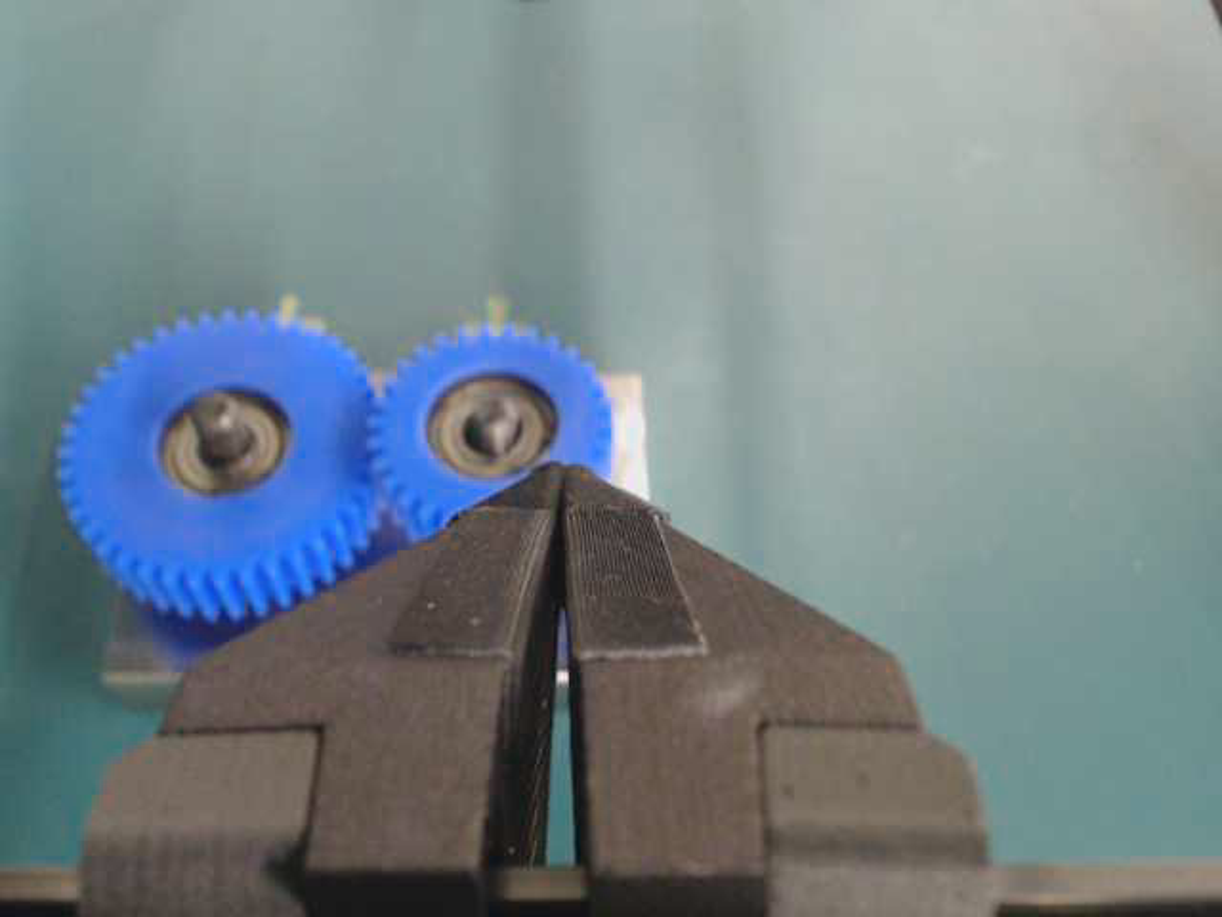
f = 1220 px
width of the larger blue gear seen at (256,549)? 7.8 cm.
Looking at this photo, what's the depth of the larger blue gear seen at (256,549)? 30.3 cm.
